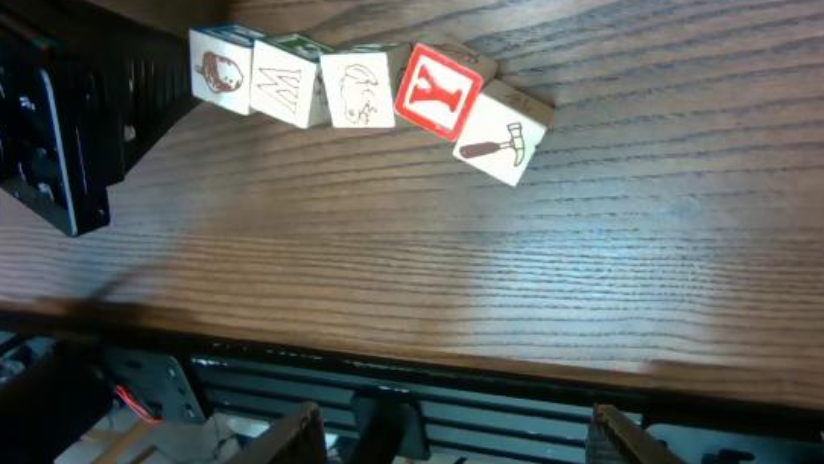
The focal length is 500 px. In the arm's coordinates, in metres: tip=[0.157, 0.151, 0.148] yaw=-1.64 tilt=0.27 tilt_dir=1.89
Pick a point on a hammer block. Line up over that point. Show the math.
Hammer block: pixel (510, 120)
Where the gripper would land: (542, 157)
Gap right in the picture ≈ -0.012 m
Gap up in the picture ≈ 0.024 m
Picture right, in the arm's axes = (cos(yaw), sin(yaw)) = (cos(-1.64), sin(-1.64)) = (-0.069, -0.998)
Picture up, in the arm's axes = (-sin(yaw), cos(yaw)) = (0.998, -0.069)
Move = gap right * picture right + gap up * picture up = -0.012 * (-0.069, -0.998) + 0.024 * (0.998, -0.069) = (0.025, 0.010) m
New position = tip + move = (0.157, 0.151) + (0.025, 0.010) = (0.182, 0.161) m
Length of the move = sqrt(0.025^2 + 0.010^2) = 0.027 m
Lined up already (within 0.02 m)? 0.027 >= 0.02, so no
